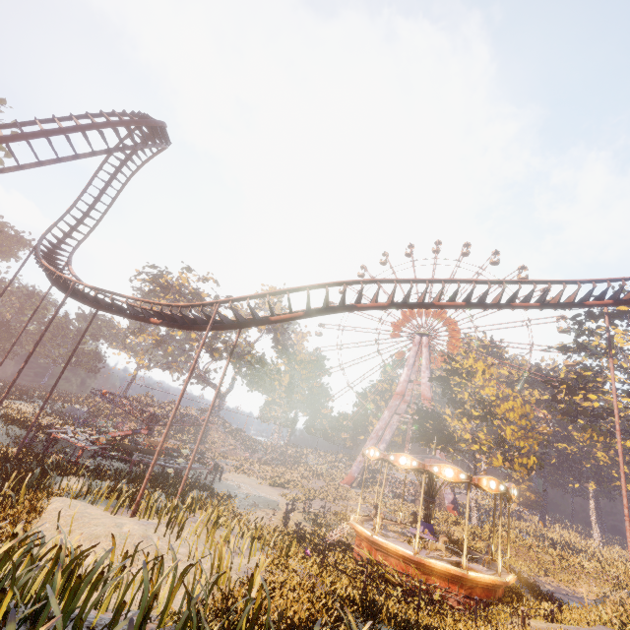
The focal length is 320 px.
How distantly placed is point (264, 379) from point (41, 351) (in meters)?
46.2

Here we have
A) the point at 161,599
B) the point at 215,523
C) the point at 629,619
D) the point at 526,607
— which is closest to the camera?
the point at 161,599

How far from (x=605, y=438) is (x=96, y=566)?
54.0 metres

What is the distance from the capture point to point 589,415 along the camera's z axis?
35281 millimetres

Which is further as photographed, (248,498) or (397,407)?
(397,407)

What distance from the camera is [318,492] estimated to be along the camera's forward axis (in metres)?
30.5

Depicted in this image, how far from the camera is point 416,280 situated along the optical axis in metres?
16.5

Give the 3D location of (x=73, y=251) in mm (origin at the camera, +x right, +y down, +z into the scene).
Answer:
(-19959, -5244, 26016)

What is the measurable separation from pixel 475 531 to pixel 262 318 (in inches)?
1268

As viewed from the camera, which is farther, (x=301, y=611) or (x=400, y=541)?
(x=400, y=541)

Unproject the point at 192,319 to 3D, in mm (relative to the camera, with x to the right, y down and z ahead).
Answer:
(-6851, 248, 17609)

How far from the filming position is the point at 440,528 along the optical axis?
3244 cm

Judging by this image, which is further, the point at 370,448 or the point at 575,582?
the point at 575,582

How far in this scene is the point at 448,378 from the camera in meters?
38.7

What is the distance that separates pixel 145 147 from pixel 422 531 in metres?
28.3

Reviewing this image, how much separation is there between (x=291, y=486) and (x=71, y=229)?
1228 inches

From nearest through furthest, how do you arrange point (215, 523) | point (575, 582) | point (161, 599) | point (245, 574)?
1. point (161, 599)
2. point (245, 574)
3. point (215, 523)
4. point (575, 582)

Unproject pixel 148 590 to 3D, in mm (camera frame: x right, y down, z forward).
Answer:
(-2125, 3504, 4012)

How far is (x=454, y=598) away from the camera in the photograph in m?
12.7

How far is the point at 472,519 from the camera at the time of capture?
33656 millimetres

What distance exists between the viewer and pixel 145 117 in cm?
2144

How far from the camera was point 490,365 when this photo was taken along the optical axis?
38.5 m

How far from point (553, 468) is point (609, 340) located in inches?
2160
